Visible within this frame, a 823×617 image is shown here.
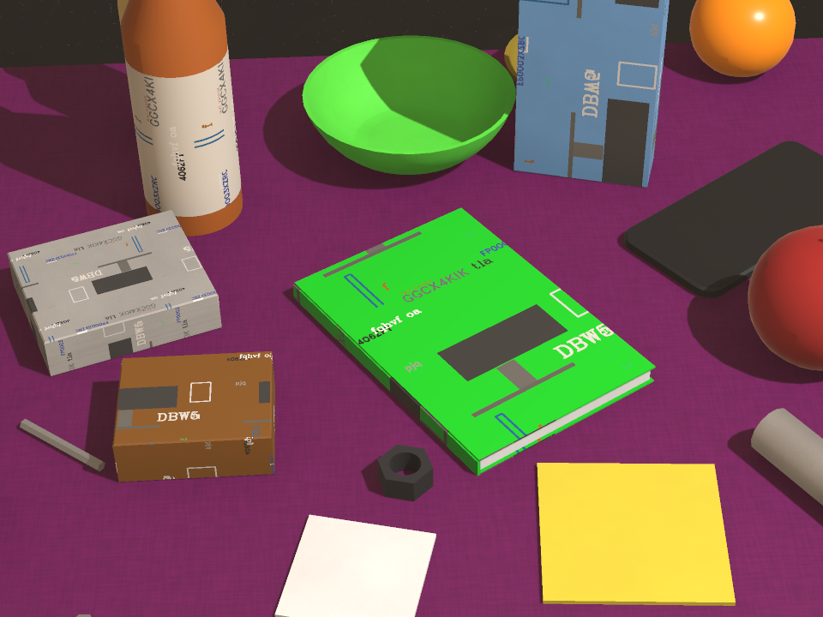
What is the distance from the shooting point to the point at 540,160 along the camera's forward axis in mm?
1088

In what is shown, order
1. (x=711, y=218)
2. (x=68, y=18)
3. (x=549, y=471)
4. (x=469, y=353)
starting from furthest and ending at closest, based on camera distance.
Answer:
(x=68, y=18) > (x=711, y=218) > (x=469, y=353) > (x=549, y=471)

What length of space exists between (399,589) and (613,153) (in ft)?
1.176

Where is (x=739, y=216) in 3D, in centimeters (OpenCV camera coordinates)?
(20.1, -5.6, 104.7)

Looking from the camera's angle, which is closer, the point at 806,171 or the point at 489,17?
the point at 806,171

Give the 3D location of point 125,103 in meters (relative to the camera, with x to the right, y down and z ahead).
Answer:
(-0.194, -0.140, 1.164)

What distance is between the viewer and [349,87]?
44.78 inches

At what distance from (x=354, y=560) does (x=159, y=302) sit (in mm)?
207

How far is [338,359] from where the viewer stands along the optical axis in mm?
965

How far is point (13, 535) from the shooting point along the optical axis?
868 millimetres

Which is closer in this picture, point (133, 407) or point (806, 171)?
point (133, 407)

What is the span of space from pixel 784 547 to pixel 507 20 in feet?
2.127

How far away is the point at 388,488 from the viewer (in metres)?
0.879

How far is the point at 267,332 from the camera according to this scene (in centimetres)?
98.4

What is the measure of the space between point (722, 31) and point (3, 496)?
563mm

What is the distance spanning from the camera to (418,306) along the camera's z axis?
0.982 meters

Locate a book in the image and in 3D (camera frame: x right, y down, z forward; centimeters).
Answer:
(472,338), at (3.4, 1.7, 96.0)

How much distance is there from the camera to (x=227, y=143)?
3.367 feet
